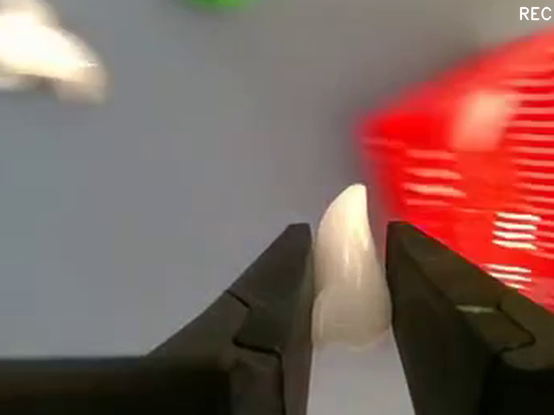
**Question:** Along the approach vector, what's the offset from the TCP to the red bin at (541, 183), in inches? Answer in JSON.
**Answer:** {"estimate_in": 5.8}

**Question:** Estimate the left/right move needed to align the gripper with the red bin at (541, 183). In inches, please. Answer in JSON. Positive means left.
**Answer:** {"left_in": -4.4}

